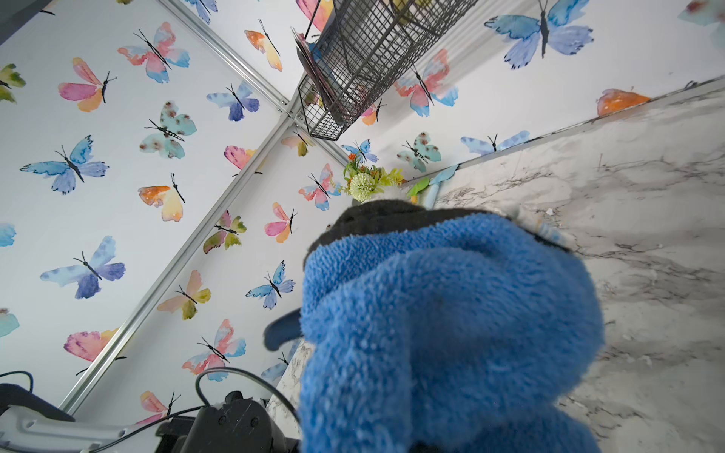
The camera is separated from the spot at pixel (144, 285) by 64.6 cm.
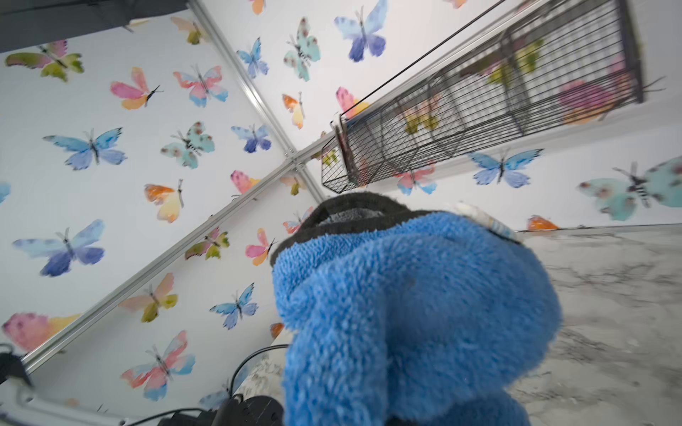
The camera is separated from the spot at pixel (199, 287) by 70.6 cm.
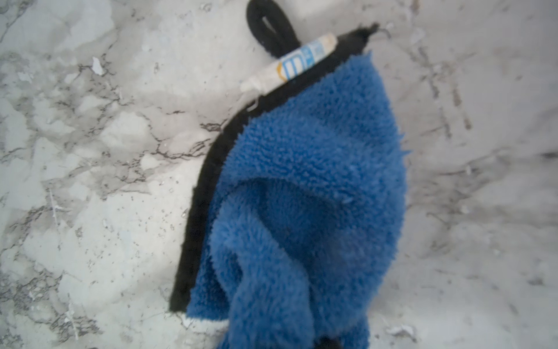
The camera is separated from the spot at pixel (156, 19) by 11.7 cm.
